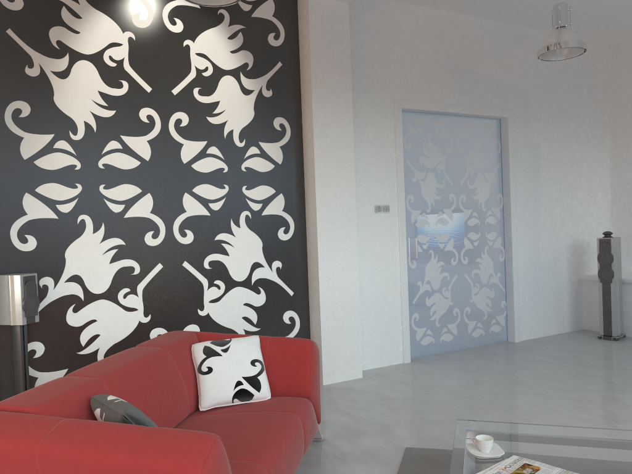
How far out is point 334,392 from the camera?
4.44m

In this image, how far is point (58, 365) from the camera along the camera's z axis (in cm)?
388

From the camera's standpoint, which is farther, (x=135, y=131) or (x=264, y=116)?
(x=264, y=116)

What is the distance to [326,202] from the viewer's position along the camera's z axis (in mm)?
4685

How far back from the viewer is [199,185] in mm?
4368

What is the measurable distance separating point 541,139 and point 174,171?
4.23 metres

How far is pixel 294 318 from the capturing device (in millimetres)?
4760

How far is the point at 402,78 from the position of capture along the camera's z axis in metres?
5.32

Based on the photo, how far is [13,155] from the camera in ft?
12.3

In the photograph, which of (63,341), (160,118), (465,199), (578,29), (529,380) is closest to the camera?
(63,341)

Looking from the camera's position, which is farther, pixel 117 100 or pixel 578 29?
pixel 578 29

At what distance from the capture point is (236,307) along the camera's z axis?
4506mm

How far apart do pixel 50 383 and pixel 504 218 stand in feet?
16.5

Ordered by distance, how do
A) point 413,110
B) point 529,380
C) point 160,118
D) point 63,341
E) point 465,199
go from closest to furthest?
point 63,341
point 160,118
point 529,380
point 413,110
point 465,199

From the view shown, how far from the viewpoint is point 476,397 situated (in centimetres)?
418

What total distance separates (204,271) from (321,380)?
54.1 inches

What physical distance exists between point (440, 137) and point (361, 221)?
4.46ft

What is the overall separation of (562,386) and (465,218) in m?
2.03

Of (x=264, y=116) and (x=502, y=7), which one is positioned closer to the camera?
(x=264, y=116)

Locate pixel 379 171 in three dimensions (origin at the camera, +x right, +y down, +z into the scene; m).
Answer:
(0.61, -0.62, 5.19)

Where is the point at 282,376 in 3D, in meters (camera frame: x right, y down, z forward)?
(-0.19, 0.81, 3.17)

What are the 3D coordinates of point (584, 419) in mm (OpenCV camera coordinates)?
(1785, 1215, 3634)

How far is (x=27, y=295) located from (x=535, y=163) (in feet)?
17.2
